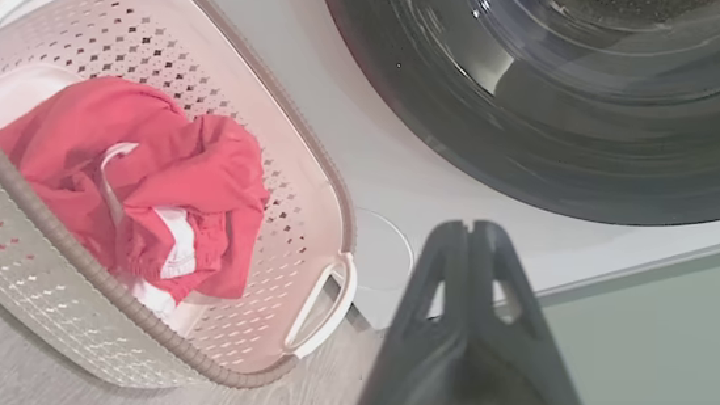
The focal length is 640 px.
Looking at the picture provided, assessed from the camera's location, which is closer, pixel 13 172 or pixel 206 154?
pixel 13 172

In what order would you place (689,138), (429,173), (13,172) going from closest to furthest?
(13,172), (689,138), (429,173)

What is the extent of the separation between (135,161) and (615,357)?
1.735 feet

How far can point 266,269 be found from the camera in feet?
2.049

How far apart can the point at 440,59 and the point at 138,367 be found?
322 mm

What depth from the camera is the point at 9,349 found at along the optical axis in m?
0.515

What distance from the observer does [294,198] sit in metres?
0.629

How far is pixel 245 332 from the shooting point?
0.562 metres

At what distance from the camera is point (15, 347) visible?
51.8 centimetres

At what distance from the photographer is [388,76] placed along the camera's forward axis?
0.532 meters

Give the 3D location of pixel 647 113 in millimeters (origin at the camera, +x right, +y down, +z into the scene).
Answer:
(234, -74, 492)

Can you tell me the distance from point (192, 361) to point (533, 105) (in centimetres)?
31.8

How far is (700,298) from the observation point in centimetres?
60.4

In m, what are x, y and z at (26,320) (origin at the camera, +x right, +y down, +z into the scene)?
(-0.236, 0.085, 0.507)

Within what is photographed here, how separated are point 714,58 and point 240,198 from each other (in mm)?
388

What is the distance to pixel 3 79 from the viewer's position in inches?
21.37

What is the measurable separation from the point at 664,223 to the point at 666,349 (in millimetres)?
222

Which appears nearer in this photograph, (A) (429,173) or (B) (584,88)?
(B) (584,88)

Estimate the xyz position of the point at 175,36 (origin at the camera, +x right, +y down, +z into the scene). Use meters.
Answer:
(-0.151, -0.139, 0.572)

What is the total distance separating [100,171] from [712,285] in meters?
0.556

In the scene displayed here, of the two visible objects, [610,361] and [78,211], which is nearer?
[78,211]

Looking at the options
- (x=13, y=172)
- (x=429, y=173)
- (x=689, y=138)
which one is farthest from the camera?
(x=429, y=173)

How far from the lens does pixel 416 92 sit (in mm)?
530
